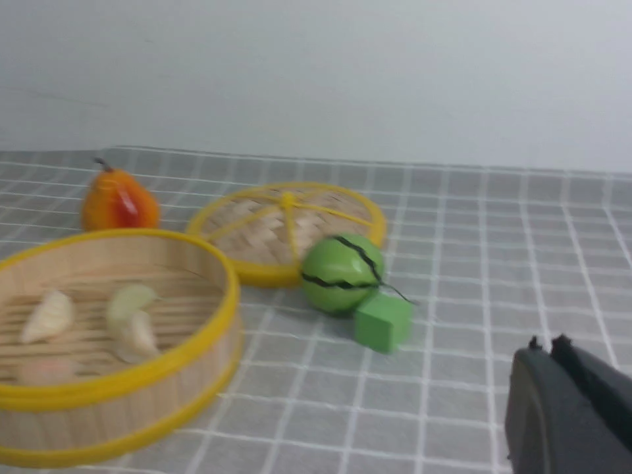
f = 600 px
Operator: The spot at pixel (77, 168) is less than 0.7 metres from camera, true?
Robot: nope
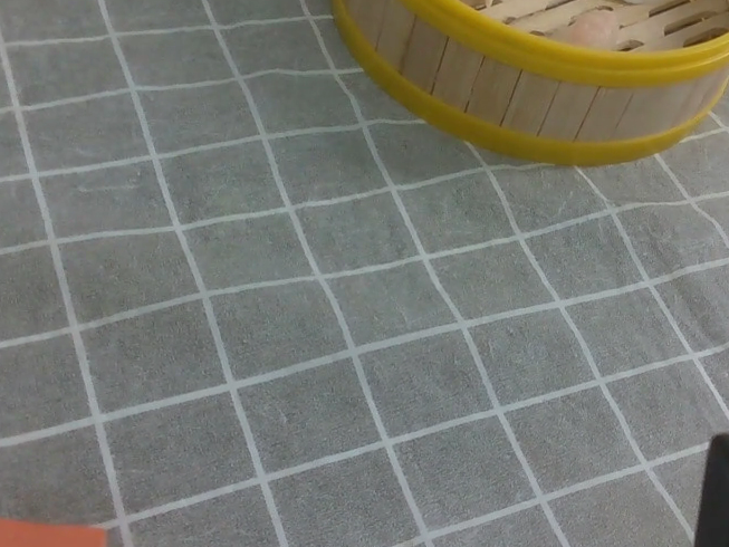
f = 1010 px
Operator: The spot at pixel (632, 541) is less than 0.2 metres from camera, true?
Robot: nope
